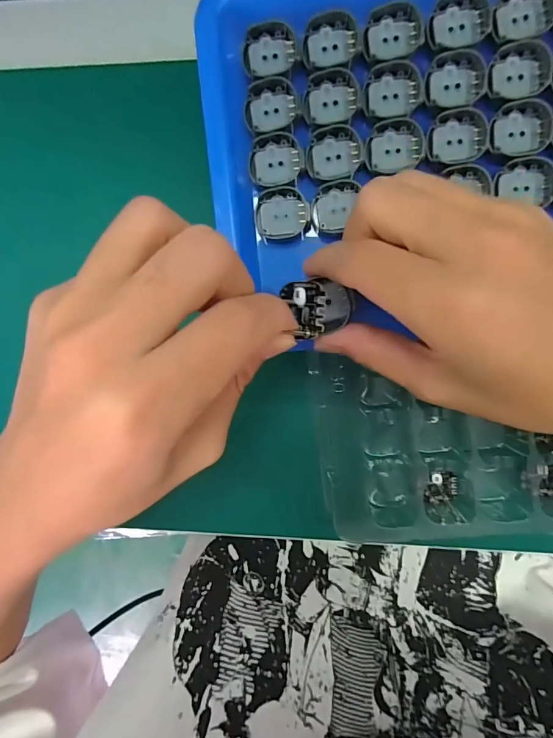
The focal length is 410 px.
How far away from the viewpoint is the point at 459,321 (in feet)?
0.405

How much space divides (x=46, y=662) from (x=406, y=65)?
400mm

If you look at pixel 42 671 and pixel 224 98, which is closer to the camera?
pixel 224 98

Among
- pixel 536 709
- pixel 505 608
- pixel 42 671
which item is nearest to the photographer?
pixel 536 709

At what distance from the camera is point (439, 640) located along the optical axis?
0.926ft

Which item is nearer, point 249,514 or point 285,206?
point 285,206

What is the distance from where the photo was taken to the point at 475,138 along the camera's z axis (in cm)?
20.1

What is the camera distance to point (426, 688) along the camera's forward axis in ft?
0.836

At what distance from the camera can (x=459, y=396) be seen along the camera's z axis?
0.147 m

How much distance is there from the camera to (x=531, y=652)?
25.3cm

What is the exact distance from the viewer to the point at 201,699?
8.84 inches

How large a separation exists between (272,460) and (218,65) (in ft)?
0.685

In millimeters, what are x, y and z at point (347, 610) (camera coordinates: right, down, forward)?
(50, 171, 287)

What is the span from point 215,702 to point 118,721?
5.3 cm

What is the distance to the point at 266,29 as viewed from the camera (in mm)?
201

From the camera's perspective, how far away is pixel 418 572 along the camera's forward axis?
0.303 metres

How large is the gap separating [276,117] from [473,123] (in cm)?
9.7

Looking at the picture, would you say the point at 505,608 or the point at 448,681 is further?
the point at 505,608

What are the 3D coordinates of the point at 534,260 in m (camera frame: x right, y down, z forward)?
(0.079, -0.033, 0.124)

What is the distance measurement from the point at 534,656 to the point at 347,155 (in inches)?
12.37

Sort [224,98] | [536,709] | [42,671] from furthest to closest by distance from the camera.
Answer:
[42,671] > [536,709] > [224,98]

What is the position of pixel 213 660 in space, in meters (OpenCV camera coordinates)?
(-0.038, 0.175, 0.243)

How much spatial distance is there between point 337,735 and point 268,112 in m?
0.341
